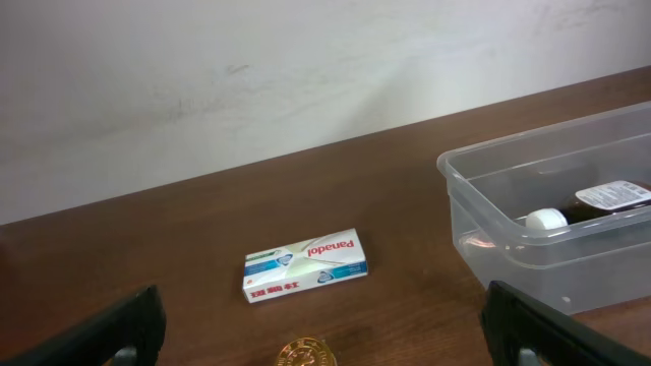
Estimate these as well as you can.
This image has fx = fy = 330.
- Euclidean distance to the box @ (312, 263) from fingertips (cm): 23.6
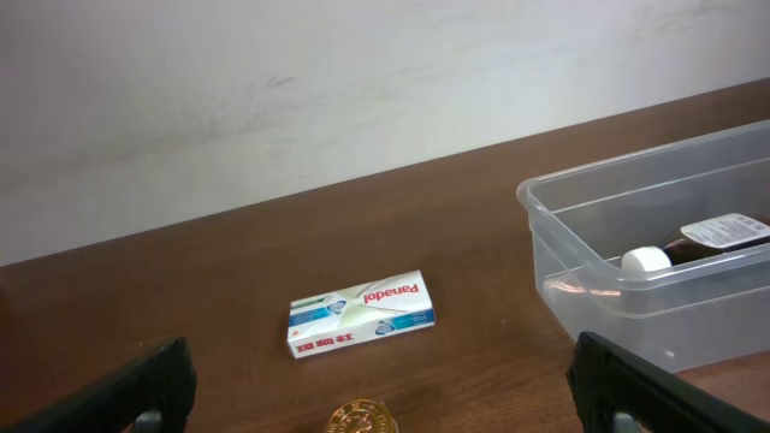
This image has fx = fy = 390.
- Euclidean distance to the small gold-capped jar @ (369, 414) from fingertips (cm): 14.1
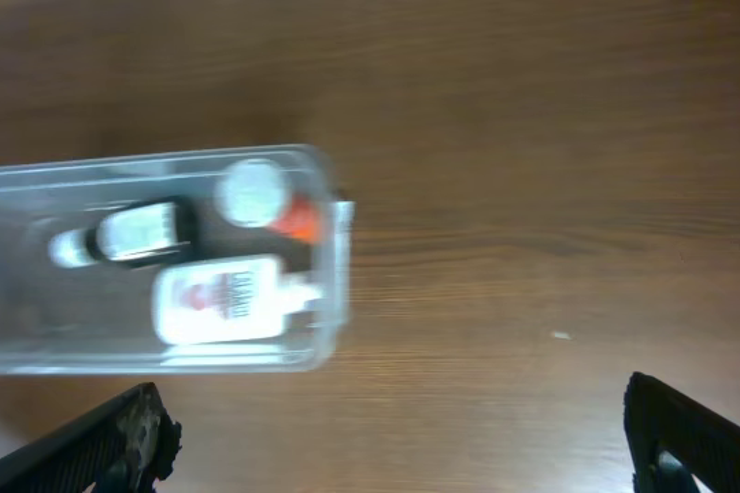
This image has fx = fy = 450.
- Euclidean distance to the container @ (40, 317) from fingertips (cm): 41.9
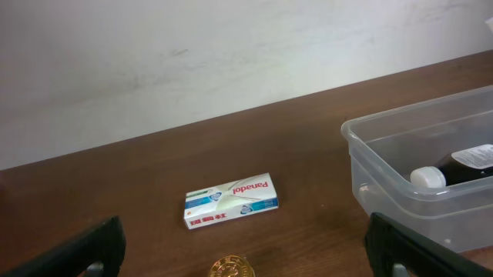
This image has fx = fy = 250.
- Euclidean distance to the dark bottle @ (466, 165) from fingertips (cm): 30.8
